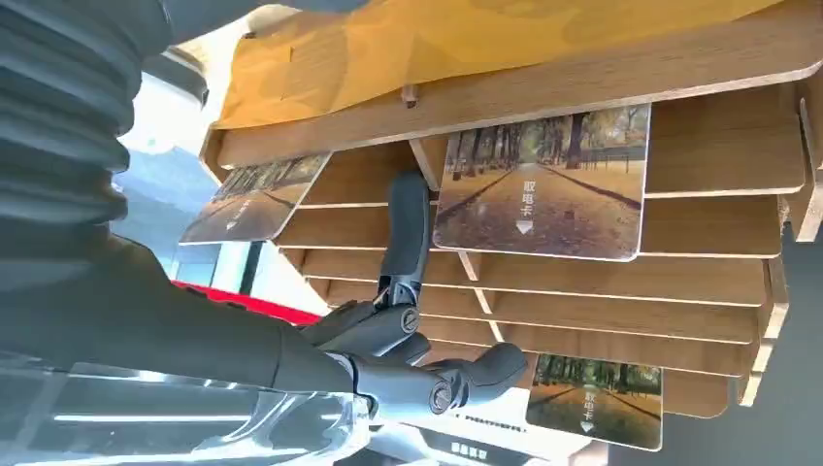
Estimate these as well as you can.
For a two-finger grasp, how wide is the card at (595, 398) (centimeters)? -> 3.2 cm.
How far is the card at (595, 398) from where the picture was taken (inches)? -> 6.8 in.
